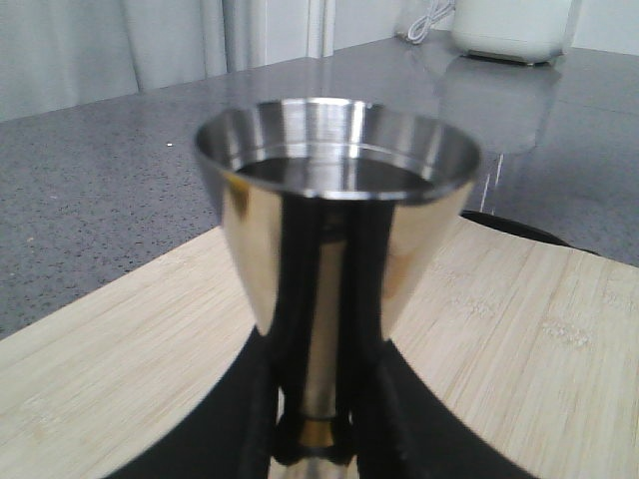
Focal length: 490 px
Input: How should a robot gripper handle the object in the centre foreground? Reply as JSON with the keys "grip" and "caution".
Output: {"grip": "Hold it gently but firmly around its sides, below the rim", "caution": "Keep it upright and avoid scratching or slipping on the smooth, shiny surface"}
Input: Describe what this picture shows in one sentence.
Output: A shiny metal cup-like object with a wide rim and narrow bottom is seen close up in front of a light wooden board on a dark speckled countertop, with a white appliance in the background.
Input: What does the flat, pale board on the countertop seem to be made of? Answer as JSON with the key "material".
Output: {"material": "wood or bamboo"}
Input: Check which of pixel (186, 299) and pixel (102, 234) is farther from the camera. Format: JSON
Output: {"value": "pixel (102, 234)"}
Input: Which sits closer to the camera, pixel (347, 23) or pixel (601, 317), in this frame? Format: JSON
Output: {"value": "pixel (601, 317)"}
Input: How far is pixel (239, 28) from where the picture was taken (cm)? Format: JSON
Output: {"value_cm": 71.5}
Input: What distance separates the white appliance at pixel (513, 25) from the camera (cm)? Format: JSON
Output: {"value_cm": 85.6}
